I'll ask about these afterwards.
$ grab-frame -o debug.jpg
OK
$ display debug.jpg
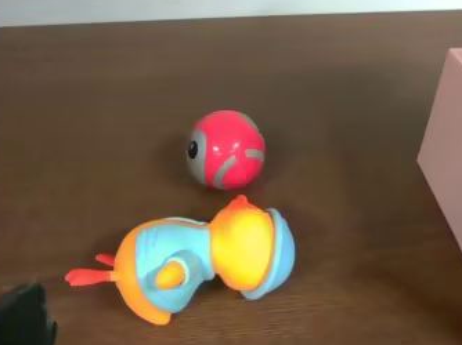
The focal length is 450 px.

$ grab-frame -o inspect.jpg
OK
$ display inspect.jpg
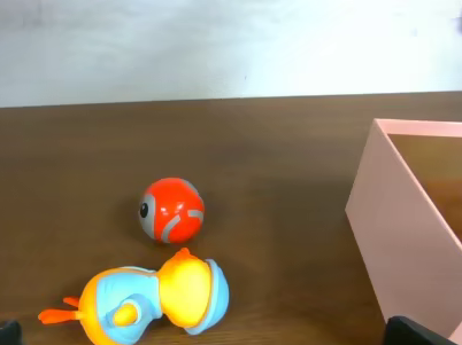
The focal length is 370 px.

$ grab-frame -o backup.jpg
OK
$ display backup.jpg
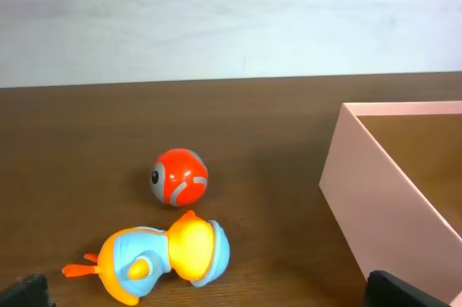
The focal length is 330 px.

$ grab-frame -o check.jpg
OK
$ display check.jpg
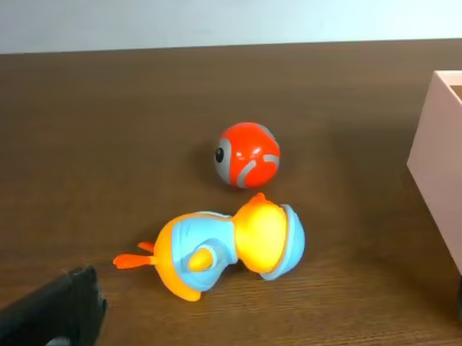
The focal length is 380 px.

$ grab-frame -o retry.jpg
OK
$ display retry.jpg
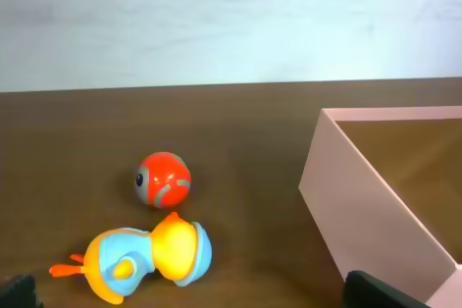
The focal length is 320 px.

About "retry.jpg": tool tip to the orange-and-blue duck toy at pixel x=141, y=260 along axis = 117 mm
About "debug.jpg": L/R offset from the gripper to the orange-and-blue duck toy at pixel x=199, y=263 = left: 38 mm
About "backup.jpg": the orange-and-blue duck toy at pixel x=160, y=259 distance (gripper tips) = 154 mm
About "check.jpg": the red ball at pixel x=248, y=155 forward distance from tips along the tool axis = 206 mm
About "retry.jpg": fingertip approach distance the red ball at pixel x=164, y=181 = 206 mm
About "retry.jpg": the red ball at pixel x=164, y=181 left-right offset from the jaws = left: 29 mm
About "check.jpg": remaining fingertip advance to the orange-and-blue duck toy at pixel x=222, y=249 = 117 mm
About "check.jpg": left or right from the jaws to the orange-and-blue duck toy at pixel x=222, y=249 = left
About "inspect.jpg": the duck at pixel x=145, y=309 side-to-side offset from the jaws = left: 39 mm
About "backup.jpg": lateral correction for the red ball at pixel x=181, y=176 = left
